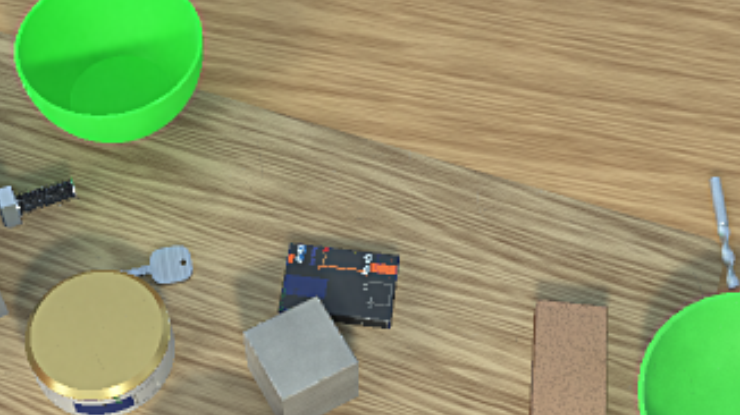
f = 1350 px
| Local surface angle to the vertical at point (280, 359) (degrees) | 90 degrees |
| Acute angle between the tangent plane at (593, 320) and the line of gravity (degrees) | 90 degrees |
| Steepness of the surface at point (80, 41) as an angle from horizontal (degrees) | 57 degrees |
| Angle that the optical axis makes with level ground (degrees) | 58 degrees |
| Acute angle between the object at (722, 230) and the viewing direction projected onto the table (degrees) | 2 degrees |
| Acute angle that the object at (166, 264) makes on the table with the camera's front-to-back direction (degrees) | 76 degrees |
